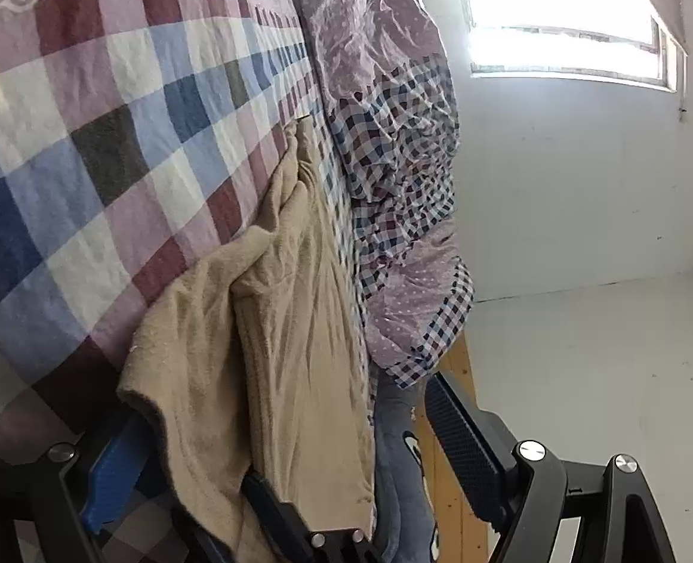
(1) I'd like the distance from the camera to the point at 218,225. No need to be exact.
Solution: 6in
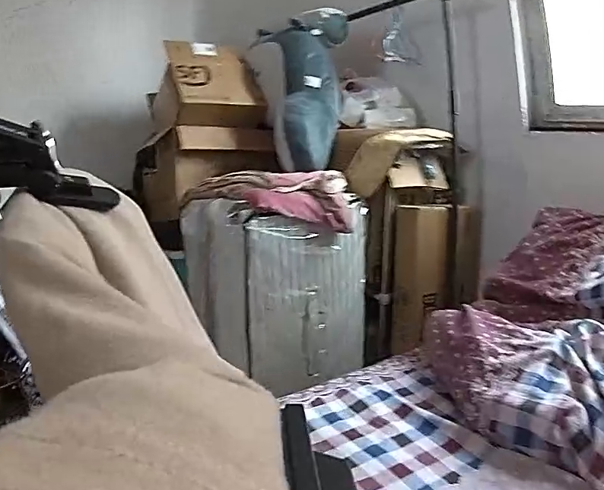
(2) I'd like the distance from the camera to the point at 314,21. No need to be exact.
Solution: 56in
